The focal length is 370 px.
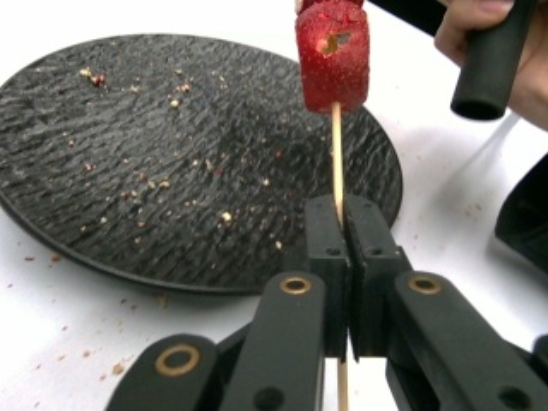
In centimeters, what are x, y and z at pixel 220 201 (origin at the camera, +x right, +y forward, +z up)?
(-2.6, 18.3, 0.2)

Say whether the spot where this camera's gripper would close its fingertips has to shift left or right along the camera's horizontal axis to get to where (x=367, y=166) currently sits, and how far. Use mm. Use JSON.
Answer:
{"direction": "right", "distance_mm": 37}

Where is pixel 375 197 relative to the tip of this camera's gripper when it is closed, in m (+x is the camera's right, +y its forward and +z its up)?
(0.037, 0.083, 0.012)

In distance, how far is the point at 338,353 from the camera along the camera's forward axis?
8.0 cm

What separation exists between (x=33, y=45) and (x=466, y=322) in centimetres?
30.4

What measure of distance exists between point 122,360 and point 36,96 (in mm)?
139

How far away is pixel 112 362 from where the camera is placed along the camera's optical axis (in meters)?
0.133

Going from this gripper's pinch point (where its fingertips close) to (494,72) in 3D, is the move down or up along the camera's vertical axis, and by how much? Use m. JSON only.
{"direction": "up", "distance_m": 0.066}

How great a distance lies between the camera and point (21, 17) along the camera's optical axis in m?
0.279

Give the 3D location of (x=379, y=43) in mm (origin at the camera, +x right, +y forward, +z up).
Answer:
(120, 413, 184)

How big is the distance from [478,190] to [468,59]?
0.120 metres

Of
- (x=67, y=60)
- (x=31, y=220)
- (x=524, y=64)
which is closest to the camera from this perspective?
(x=31, y=220)

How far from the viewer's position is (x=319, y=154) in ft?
0.735

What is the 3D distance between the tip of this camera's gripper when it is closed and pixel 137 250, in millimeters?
77

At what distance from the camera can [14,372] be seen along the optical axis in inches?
4.94

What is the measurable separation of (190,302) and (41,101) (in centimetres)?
12.8

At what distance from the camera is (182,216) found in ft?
0.556

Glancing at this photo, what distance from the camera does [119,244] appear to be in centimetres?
14.5

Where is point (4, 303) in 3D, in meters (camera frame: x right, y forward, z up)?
(-0.097, 0.140, -0.035)

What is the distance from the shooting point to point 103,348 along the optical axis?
0.445 feet

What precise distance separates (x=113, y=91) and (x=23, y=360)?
0.489ft

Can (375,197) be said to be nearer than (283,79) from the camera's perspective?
Yes

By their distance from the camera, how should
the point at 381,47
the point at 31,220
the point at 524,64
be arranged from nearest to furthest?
the point at 31,220 → the point at 524,64 → the point at 381,47

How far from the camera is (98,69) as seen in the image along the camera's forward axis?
8.85 inches

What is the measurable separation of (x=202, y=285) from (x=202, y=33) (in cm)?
26.7

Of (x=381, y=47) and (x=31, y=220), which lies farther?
(x=381, y=47)

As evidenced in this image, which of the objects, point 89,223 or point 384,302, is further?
point 89,223
